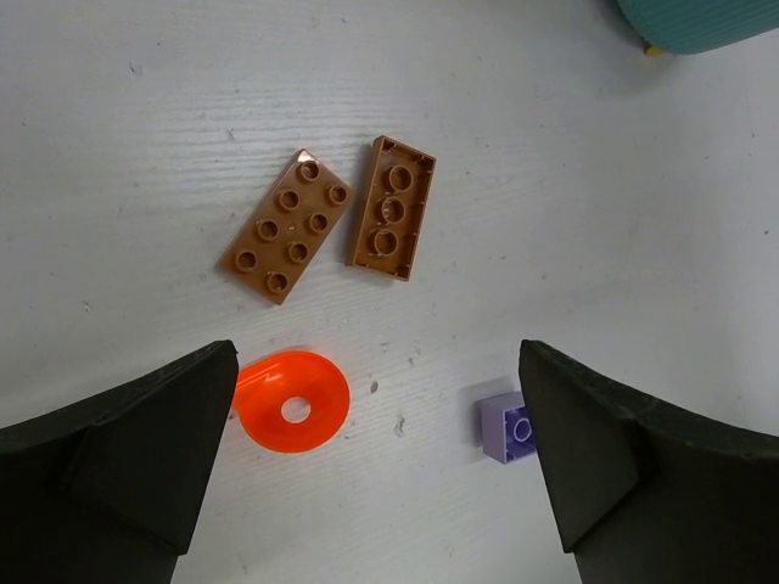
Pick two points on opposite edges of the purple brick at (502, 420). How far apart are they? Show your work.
Physical size ≈ 3.6 cm
Edge pixels: (495, 397), (514, 460)
Apparent size = √((514 − 495)² + (460 − 397)²) = 66 px
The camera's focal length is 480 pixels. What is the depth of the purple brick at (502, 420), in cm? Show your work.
Depth = focal length × physical size / apparent size = 480 × 3.6 / 66 = 26.2 cm
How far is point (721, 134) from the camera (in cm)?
37.9
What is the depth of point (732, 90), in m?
0.382
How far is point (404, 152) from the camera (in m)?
0.232
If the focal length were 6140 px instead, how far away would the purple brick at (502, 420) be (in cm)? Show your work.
Depth = focal length × physical size / apparent size = 6140 × 3.6 / 66 = 334.9 cm
